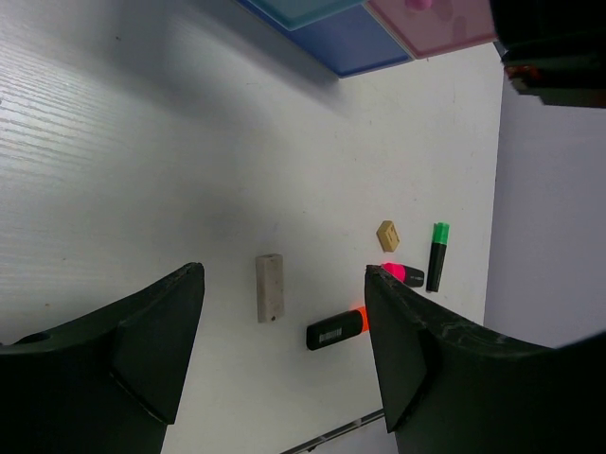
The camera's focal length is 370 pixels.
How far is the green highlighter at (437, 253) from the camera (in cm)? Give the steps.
Real size ≈ 10.4 cm
Edge pixels: (433, 291), (442, 222)
Size in pixels = √((442 - 433)² + (291 - 222)²) = 70 px
Distance = focal length × real size / size in pixels = 370 × 10.4 / 70 = 55.0 cm
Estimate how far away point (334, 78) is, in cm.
36.6
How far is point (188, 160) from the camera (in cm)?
25.3
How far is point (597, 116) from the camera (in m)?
0.738
